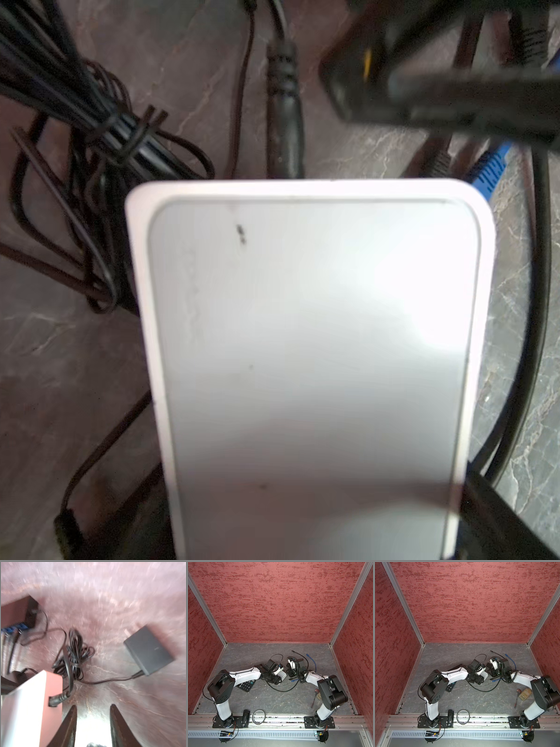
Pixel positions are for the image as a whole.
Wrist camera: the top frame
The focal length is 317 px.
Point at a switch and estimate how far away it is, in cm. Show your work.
Position in the image: (303, 363)
Opposite edges: (147, 369), (479, 369)
Size in pixels = 479 − 147 = 332 px
Actual size ≈ 6.9 cm
Distance = focal length × actual size ÷ size in pixels = 317 × 6.9 ÷ 332 = 6.6 cm
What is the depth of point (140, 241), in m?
0.060
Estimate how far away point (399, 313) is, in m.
0.063
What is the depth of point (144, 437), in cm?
12.0
